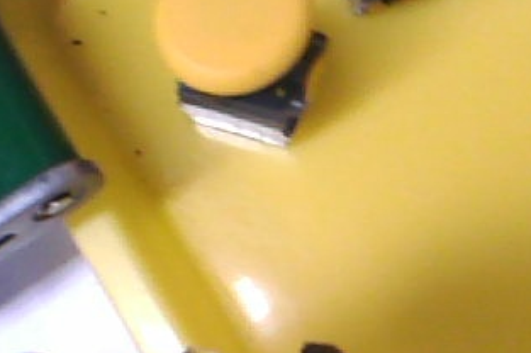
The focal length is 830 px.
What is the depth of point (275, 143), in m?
0.262
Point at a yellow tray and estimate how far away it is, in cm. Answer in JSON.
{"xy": [484, 216], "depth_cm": 25.1}
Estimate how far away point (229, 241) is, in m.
0.261
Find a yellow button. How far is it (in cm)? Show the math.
Pixel: (234, 5)
Opposite edges: (155, 17), (309, 17)
Apparent size = 309 − 155 = 154 px
Actual size ≈ 3.6 cm
Distance from the camera = focal length × actual size ÷ apparent size = 830 × 3.6 ÷ 154 = 19.4 cm
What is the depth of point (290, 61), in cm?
19.3
